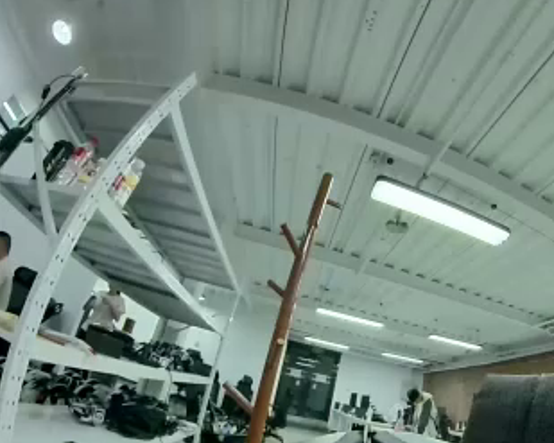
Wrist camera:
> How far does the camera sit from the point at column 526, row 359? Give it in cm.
296.3 cm
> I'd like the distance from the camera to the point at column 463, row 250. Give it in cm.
252.7 cm
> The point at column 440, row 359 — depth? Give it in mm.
3884 mm
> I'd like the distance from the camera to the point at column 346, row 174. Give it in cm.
241.9 cm
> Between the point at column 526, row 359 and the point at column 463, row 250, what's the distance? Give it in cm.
305.8 cm
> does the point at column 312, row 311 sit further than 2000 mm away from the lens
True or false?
true
